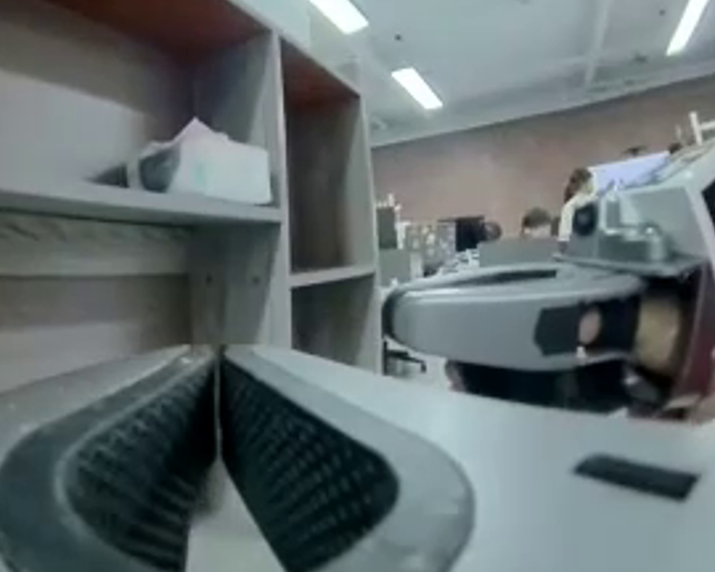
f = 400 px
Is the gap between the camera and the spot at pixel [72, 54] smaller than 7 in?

no

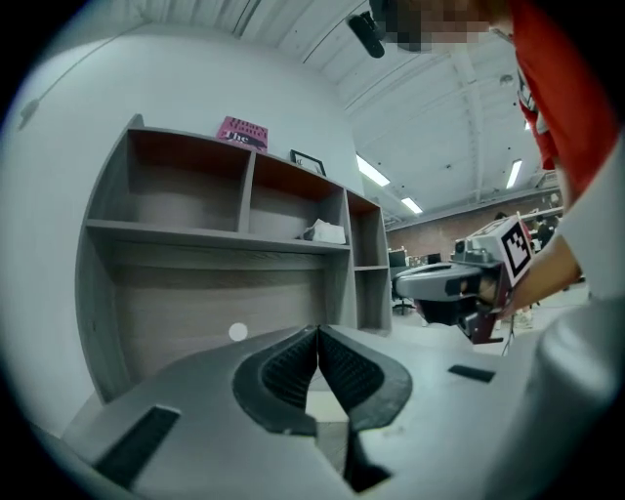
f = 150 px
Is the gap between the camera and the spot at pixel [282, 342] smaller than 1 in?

no

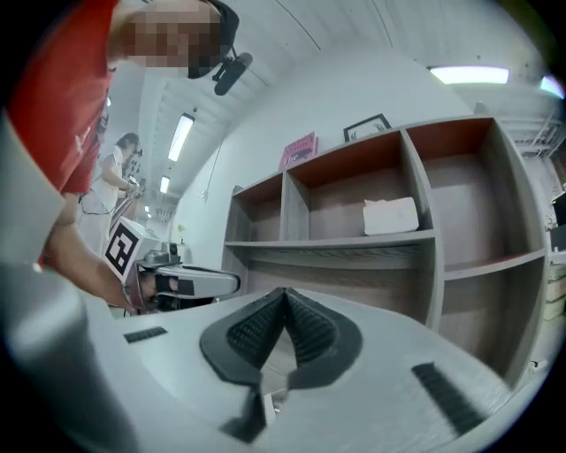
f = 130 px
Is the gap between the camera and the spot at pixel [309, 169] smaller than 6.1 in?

no

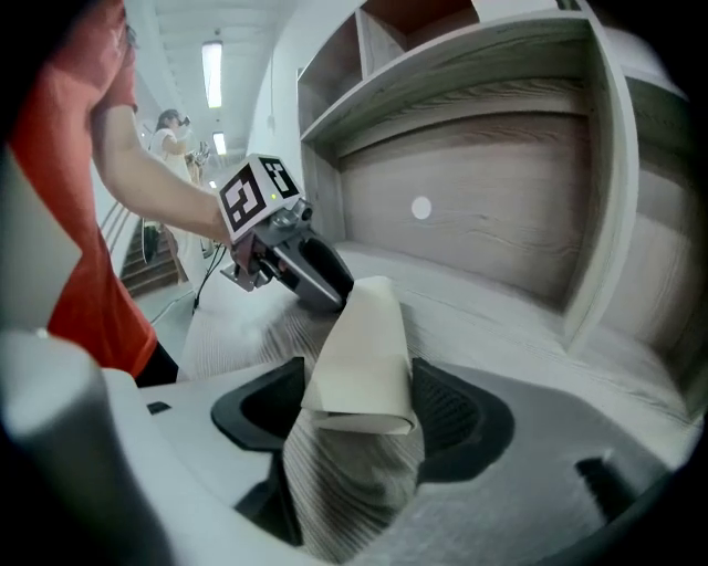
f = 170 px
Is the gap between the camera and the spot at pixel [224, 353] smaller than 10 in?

yes

